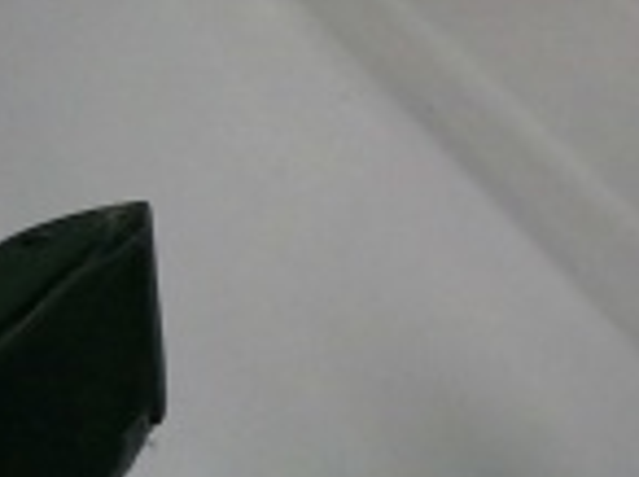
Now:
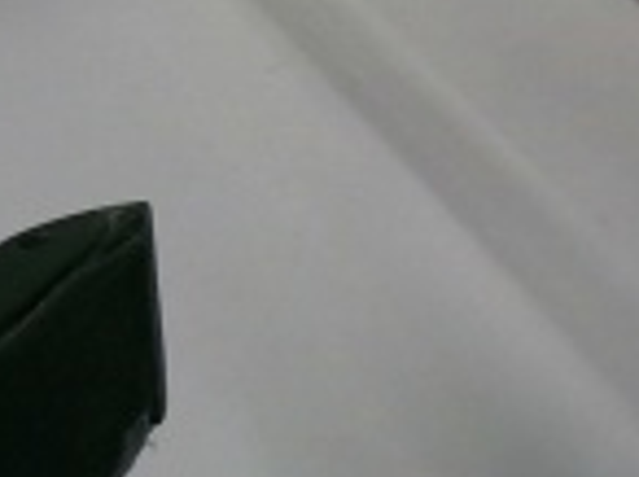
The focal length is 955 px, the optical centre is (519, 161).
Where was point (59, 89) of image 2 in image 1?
[125, 112]
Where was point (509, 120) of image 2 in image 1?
[593, 150]
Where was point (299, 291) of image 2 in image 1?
[378, 321]
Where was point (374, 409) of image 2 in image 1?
[460, 446]
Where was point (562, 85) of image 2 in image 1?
out of view
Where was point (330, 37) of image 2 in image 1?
[404, 64]
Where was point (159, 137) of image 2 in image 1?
[229, 162]
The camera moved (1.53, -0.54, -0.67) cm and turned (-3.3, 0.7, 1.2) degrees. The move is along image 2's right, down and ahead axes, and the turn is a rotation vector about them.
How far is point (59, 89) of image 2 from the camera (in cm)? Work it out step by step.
In image 1: (125, 112)
Lens distortion: small
Without the rotation = (125, 112) rotated by (3.3, -0.7, -1.2) degrees = (108, 65)
Disparity in x = 108 - 59 = 49 px
Pixels from centre = 108 - 519 = -411 px
Depth = (focal length * move right - pixels from centre * move ahead) / disparity = (955 * 1.53 - (-411) * (-0.67)) / 49 = (1461.15 - 275.37) / 49 = 1185.78 / 49 = 24.2 cm
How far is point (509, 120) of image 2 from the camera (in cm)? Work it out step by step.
In image 1: (593, 150)
Lens distortion: small
Without the rotation = (593, 150) rotated by (3.3, -0.7, -1.2) degrees = (581, 93)
Disparity in x = 581 - 509 = 72 px
Pixels from centre = 581 - 519 = 62 px
Depth = (focal length * move right - pixels from centre * move ahead) / disparity = (955 * 1.53 - 62 * (-0.67)) / 72 = (1461.15 - (-41.54)) / 72 = 1502.69 / 72 = 20.9 cm
